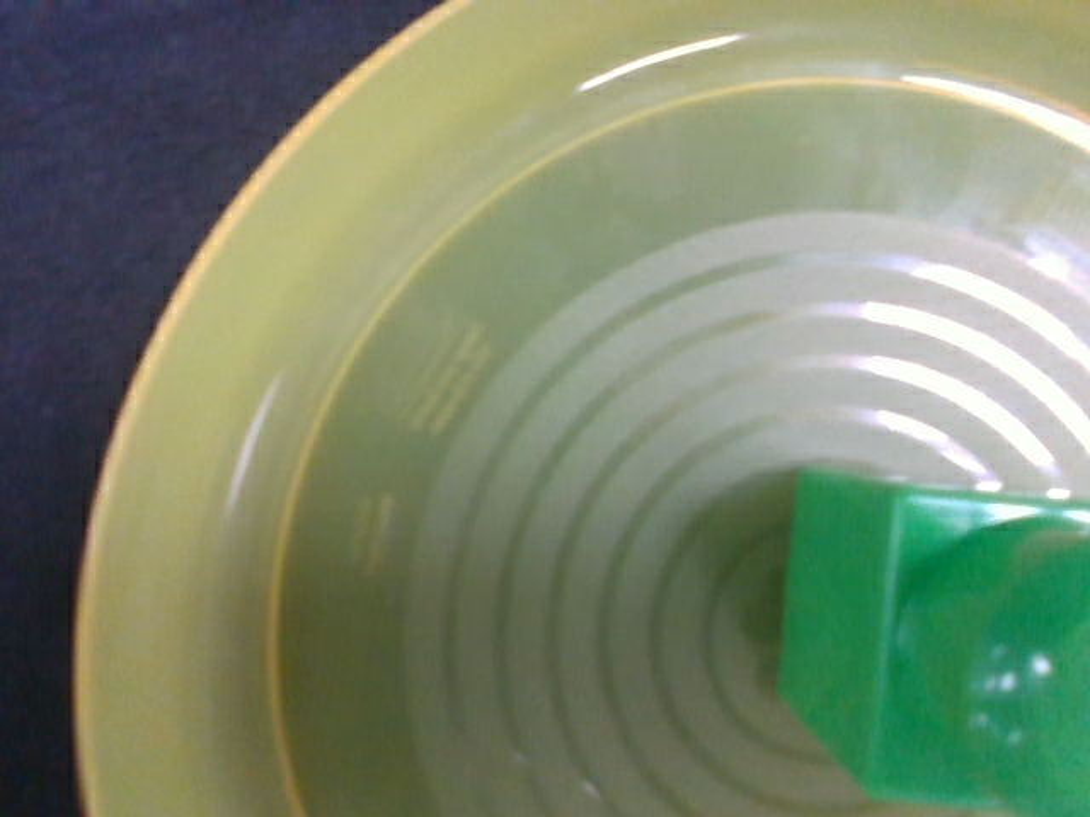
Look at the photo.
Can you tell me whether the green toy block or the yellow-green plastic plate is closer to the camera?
green toy block

